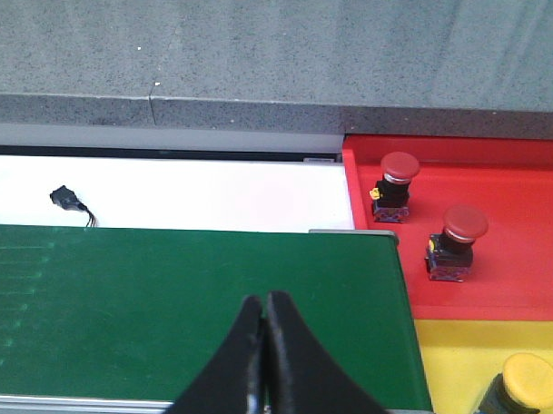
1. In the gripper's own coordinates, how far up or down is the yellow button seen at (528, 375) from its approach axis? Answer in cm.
Move 13.9 cm down.
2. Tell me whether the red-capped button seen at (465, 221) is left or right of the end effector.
Right.
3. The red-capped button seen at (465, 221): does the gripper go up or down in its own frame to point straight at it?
Shift down.
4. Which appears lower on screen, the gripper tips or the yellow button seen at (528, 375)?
The yellow button seen at (528, 375) is lower in the picture.
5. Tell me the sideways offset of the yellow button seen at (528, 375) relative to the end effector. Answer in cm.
17.5 cm to the right, more or less.
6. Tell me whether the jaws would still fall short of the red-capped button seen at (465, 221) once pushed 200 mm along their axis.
Yes
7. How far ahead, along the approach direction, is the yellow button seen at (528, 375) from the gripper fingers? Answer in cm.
14.0 cm.
